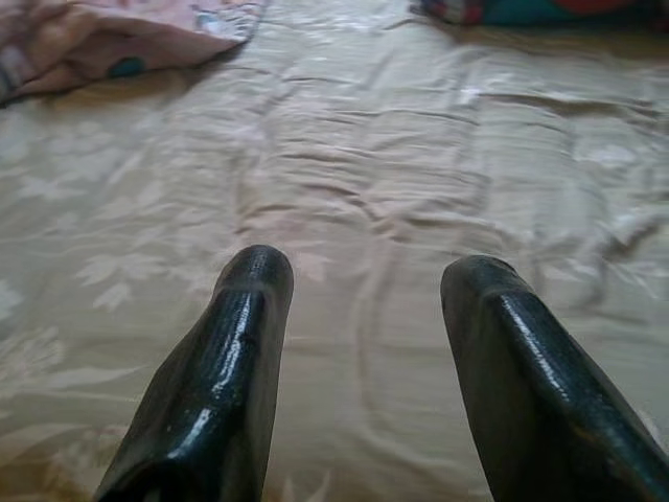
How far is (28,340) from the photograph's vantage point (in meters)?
0.339

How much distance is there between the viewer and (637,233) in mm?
450

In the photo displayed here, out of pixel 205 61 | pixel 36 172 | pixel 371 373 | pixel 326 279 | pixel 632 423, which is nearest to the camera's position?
pixel 632 423

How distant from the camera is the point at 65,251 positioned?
402 millimetres

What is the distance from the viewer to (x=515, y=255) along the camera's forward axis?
0.425 m

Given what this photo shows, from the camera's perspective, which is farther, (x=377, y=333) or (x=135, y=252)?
(x=135, y=252)

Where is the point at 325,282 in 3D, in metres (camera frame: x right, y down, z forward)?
(-0.007, 0.029, 0.392)

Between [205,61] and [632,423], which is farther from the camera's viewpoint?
[205,61]

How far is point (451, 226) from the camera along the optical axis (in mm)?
451

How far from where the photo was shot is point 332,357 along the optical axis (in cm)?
34.1

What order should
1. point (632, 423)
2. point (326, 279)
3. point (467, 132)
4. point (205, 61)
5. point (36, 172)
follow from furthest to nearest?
point (205, 61), point (467, 132), point (36, 172), point (326, 279), point (632, 423)

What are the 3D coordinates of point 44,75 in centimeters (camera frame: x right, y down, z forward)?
(-39.2, -24.0, 57.1)

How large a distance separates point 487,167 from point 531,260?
0.162 meters

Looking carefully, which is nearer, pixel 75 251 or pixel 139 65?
pixel 75 251

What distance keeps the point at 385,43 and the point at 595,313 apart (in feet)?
2.010

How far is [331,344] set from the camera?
0.349 meters

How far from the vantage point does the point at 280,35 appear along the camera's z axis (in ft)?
2.555

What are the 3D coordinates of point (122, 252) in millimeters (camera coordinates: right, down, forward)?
(-202, 0, 405)

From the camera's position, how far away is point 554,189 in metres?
0.505

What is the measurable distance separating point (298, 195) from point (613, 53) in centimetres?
72.1

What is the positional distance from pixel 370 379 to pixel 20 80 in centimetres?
59.3

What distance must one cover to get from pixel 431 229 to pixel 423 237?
0.016m

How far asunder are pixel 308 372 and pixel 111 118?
1.465ft
